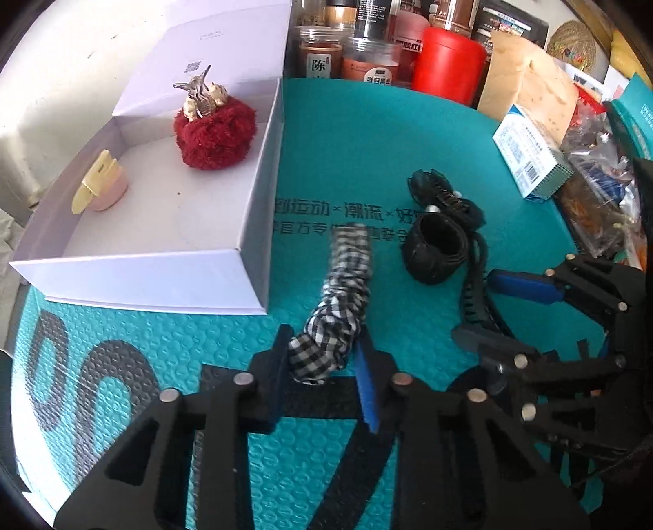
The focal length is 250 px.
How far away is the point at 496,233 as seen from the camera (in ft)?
0.612

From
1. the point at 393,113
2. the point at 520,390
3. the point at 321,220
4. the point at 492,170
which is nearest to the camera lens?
the point at 520,390

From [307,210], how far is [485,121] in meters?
0.339

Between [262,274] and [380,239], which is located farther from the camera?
[380,239]

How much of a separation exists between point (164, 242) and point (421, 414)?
0.192m

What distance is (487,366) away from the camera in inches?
4.13

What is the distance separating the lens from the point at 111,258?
0.290 ft

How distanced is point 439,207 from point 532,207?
0.174 metres

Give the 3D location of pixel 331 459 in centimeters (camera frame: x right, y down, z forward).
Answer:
(0.4, 9.8, 10.1)

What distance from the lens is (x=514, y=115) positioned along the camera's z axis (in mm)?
221

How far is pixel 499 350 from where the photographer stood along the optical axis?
0.338 feet

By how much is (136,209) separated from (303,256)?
0.538 ft

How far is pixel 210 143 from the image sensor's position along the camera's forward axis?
174 millimetres

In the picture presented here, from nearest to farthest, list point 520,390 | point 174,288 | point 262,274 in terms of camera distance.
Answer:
point 520,390 → point 174,288 → point 262,274

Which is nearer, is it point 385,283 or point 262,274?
point 262,274

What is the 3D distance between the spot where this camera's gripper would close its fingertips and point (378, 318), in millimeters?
35

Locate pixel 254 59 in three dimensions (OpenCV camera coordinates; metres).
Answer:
(-0.077, -0.232, 0.207)

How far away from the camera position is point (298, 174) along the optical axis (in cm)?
20.6

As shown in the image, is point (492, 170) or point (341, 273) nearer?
point (341, 273)

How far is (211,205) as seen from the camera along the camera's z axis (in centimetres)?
18.6

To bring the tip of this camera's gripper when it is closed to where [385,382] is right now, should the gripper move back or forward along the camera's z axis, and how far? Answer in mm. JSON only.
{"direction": "back", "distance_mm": 51}

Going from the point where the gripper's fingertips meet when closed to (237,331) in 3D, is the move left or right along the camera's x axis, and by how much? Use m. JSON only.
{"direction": "left", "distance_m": 0.048}

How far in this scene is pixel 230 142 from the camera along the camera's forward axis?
0.600 feet

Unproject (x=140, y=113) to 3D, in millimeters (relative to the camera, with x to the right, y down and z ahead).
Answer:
(-221, -183, 205)

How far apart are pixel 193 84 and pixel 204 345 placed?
0.691ft

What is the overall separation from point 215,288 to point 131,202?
0.165 m

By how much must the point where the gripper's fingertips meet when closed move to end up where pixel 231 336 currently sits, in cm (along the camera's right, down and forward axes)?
(-5.2, 0.6, 0.4)
